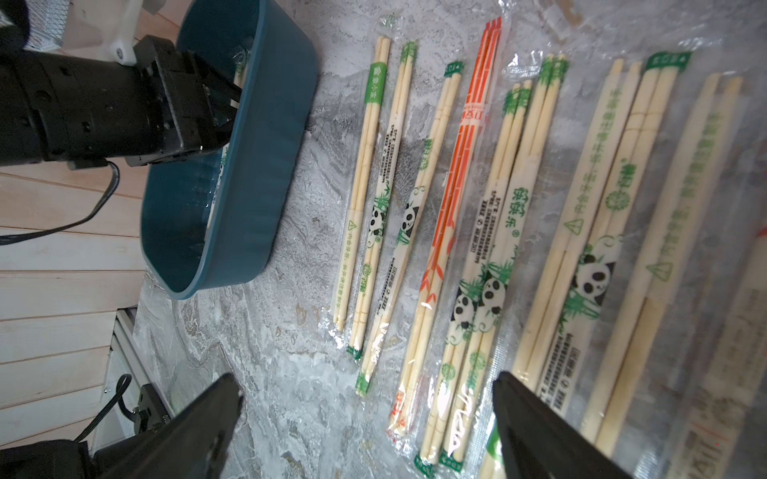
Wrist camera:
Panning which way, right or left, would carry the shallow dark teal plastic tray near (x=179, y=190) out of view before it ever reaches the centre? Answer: right
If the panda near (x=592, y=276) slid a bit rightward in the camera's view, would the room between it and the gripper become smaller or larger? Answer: larger
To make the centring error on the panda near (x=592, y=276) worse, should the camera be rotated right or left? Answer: left
